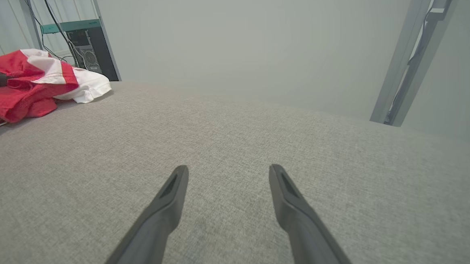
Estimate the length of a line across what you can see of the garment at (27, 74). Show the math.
True size ~ 9.4 cm
Edges: (20, 50), (40, 116)
Size in the image = sqrt((40 - 20)**2 + (116 - 50)**2) = 69 px
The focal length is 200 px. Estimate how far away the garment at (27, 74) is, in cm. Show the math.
Distance = focal length * true size / size in the image = 200 * 9.4 / 69 = 27.2 cm
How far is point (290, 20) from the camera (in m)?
0.456
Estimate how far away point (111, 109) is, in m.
0.276
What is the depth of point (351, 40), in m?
0.417
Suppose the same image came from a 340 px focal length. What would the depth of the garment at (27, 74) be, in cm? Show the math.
Distance = focal length * true size / size in the image = 340 * 9.4 / 69 = 46.3 cm
